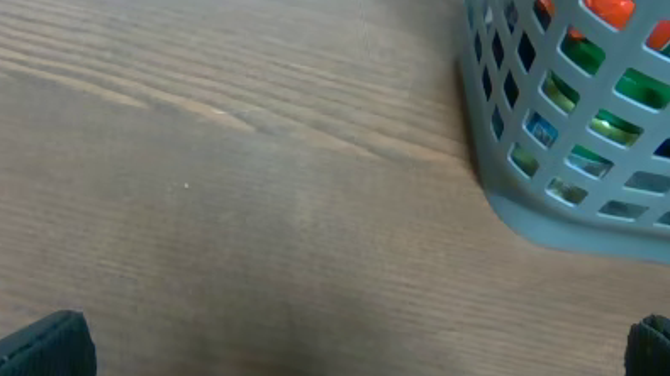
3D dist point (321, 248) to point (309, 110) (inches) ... 3.9
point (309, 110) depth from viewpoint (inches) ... 13.2
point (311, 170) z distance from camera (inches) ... 12.0
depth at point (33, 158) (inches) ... 10.8
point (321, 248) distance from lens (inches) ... 10.8
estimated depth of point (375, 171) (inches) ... 12.4
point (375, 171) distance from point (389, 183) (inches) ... 0.4
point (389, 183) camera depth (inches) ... 12.2
